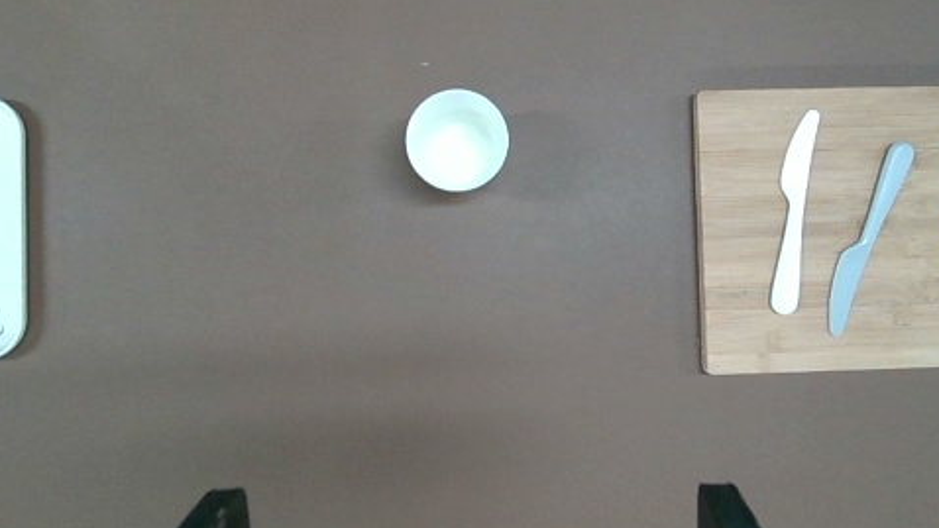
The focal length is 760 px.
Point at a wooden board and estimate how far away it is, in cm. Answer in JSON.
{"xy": [932, 309], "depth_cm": 63.8}
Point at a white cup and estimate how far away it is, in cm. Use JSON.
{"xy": [454, 132], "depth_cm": 58.9}
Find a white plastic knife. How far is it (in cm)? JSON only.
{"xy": [796, 171], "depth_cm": 63.7}
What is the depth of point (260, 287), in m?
0.637
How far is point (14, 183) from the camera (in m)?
0.632
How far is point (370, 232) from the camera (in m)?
0.641
